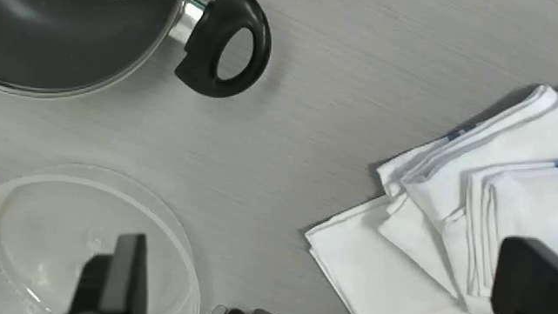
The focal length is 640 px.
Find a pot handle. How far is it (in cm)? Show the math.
Location: (234, 14)
Edges: (184, 42), (270, 34)
Span in the image = √((270 - 184)² + (42 - 34)²) = 86 px
True span ≈ 6.2 cm
Distance = focal length · true span / span in the image = 640 · 6.2 / 86 = 46.1 cm
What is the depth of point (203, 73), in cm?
45.6
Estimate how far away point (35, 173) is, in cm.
66.5
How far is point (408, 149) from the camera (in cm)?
56.9
